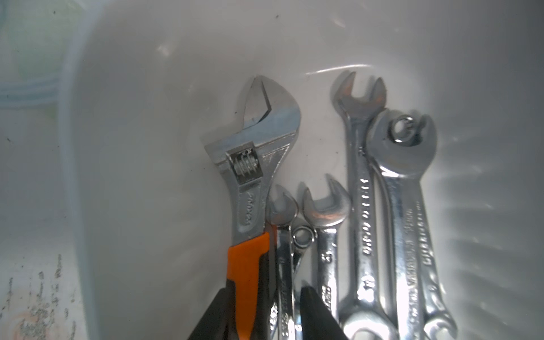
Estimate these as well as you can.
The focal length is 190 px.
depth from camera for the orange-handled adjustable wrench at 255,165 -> Approximately 11.2 cm.
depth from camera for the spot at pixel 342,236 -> Approximately 11.1 cm.
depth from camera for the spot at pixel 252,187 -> Approximately 11.3 cm.
